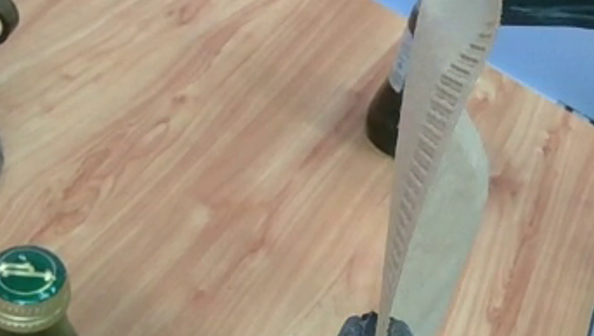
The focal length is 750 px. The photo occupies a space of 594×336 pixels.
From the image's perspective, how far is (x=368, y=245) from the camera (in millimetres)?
557

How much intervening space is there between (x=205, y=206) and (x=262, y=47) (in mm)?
196

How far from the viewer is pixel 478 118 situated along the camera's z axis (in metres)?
0.698

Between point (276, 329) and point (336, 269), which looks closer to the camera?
point (276, 329)

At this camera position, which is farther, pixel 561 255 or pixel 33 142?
pixel 561 255

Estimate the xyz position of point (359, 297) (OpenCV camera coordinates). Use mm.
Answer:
(45, 91, 523)

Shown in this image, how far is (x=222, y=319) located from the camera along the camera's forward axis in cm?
48.3

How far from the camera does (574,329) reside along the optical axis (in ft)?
1.801

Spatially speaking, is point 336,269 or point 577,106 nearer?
point 336,269

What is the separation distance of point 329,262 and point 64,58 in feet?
0.853

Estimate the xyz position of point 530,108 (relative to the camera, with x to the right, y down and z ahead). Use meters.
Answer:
(0.232, -0.059, 0.730)

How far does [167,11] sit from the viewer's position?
68.1 cm

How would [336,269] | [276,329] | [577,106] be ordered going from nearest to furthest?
[276,329] < [336,269] < [577,106]

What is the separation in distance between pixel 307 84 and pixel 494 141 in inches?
7.02

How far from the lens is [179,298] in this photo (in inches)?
19.13

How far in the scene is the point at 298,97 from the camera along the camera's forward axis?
2.132ft

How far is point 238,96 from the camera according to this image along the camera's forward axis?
63.1 centimetres

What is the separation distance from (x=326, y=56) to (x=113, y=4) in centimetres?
18.7

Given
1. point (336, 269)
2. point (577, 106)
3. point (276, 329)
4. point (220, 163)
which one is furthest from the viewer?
point (577, 106)

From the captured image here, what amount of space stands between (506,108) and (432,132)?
0.631 meters

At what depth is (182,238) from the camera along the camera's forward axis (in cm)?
51.9

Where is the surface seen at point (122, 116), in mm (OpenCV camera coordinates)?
(-128, -36, 581)

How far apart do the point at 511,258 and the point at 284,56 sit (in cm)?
26.8
